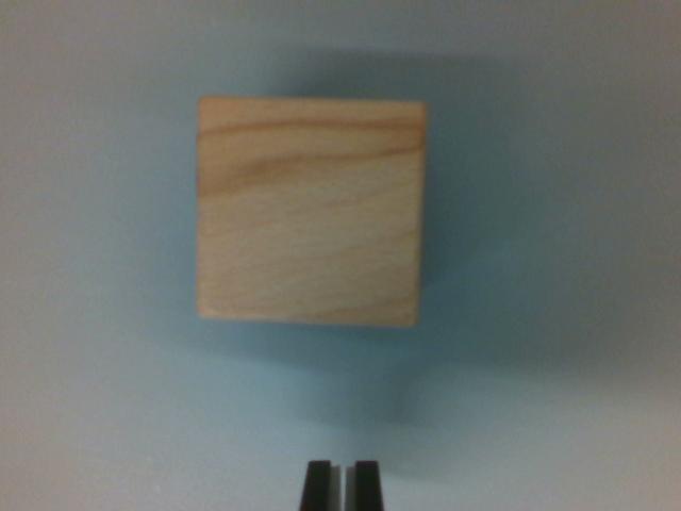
1. At which pixel can you see a wooden cube, and how far away, in cm? If it isn't there, say 'null'.
(312,211), 13 centimetres
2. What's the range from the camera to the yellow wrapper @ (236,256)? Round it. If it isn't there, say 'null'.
null
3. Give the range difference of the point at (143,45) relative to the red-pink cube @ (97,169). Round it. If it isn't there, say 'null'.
null
